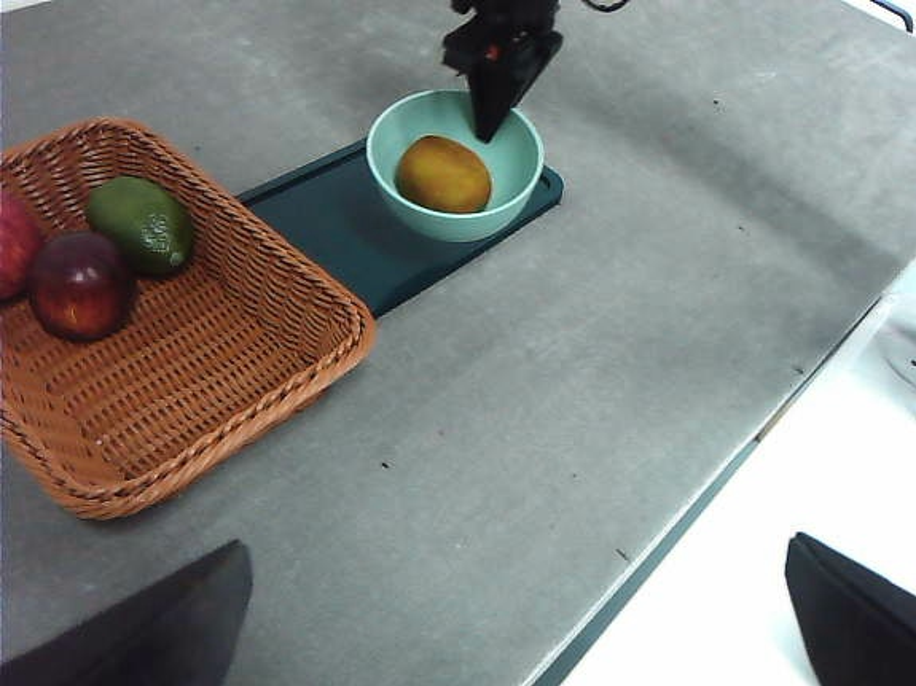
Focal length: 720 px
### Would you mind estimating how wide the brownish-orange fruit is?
I'd say 2.9 in.

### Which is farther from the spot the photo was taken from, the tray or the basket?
Looks like the tray.

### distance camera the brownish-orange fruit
Maybe 21.6 in.

